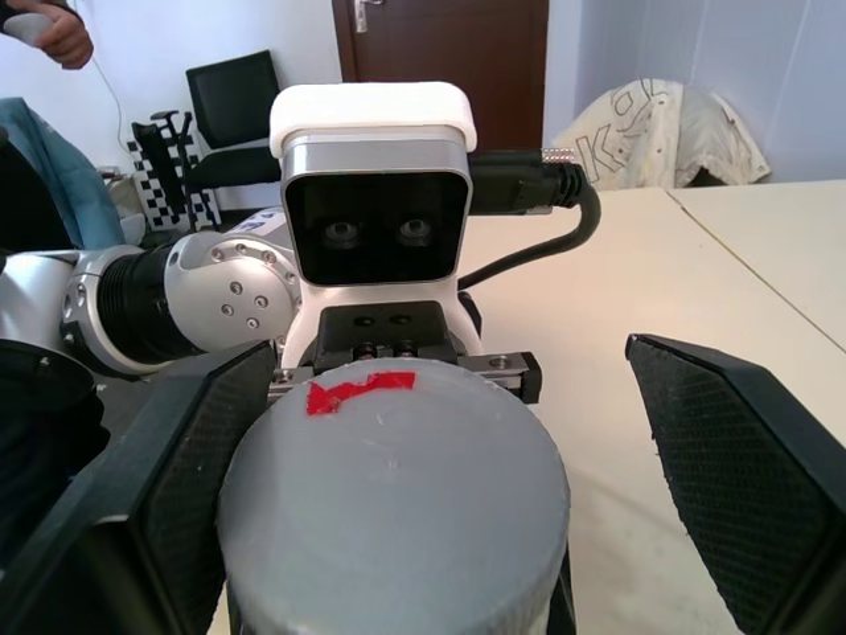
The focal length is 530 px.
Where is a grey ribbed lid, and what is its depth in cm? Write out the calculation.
Pixel: (406, 512)
Opposite edges: (221, 497), (569, 497)
Size in the image = 569 - 221 = 348 px
Real size ~ 4.8 cm
Depth = focal length * real size / size in the image = 530 * 4.8 / 348 = 7.3 cm
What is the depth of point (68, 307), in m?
0.24
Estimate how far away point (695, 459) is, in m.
0.08
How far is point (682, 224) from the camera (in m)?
0.55
